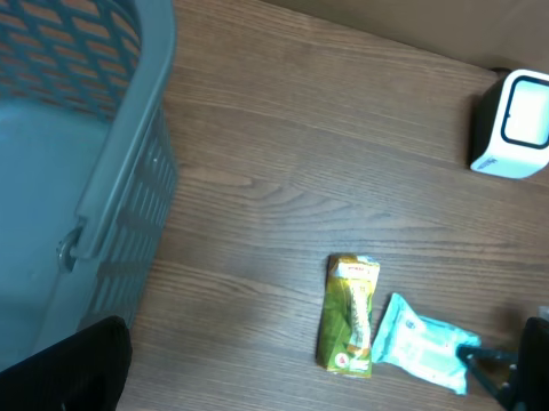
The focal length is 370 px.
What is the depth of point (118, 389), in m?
0.091
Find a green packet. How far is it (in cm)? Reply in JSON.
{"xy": [343, 347], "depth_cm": 41.5}
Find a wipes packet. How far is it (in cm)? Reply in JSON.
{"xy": [416, 343], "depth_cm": 45.1}
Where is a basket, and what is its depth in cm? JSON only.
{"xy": [63, 170], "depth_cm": 42.7}
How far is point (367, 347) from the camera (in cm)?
41.2
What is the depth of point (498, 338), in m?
0.486
